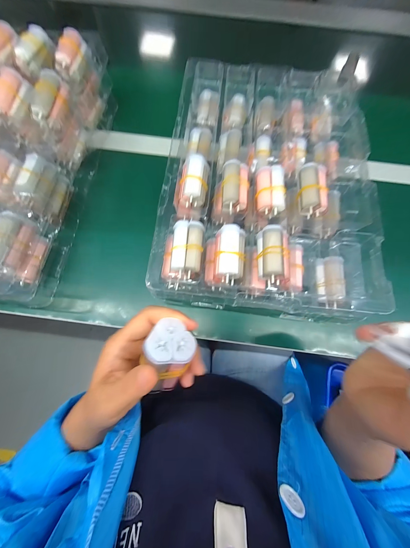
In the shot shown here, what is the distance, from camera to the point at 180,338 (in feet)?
0.517

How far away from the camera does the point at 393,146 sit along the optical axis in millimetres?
1346

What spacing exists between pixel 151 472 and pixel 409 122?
1.988 m

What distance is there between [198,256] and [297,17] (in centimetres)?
146.1

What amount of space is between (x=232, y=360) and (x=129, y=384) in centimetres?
30.7

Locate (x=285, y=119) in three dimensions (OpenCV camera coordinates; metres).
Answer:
(0.140, -0.268, 0.366)

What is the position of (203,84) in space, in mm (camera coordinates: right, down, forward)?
(-3, -332, 368)

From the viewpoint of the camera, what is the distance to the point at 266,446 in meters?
0.214

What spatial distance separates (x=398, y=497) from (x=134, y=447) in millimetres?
262

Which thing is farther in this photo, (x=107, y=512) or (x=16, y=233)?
(x=16, y=233)

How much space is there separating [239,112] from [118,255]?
0.342 m

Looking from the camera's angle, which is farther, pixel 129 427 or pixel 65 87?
pixel 65 87

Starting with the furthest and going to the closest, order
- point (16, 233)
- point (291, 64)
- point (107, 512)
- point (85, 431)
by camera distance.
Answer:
1. point (291, 64)
2. point (16, 233)
3. point (85, 431)
4. point (107, 512)

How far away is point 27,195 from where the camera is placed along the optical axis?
259 mm

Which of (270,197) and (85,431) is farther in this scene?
(270,197)

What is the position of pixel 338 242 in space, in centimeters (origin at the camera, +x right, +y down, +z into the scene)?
(18.3, -4.3, 29.0)

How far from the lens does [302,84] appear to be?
0.357 metres

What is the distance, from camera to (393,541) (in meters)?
0.148

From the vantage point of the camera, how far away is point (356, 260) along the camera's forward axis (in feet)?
0.929

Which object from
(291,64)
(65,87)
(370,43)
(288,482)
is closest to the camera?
(288,482)

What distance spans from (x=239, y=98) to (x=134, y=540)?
558mm

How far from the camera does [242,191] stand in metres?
0.272

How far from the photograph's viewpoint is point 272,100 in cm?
36.7
